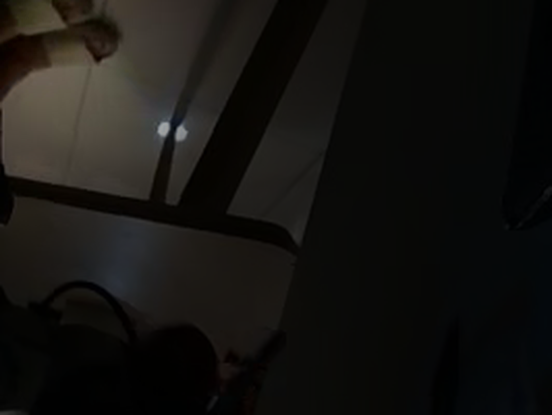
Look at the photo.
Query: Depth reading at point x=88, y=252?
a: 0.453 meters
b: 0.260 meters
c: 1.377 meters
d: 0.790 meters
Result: d: 0.790 meters
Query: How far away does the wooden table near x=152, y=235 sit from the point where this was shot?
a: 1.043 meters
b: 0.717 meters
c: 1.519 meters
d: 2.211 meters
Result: b: 0.717 meters
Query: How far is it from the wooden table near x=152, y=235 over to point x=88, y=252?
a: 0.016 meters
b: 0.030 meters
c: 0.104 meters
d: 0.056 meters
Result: c: 0.104 meters
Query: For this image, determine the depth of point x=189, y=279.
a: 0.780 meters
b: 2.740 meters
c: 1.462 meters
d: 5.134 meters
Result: a: 0.780 meters
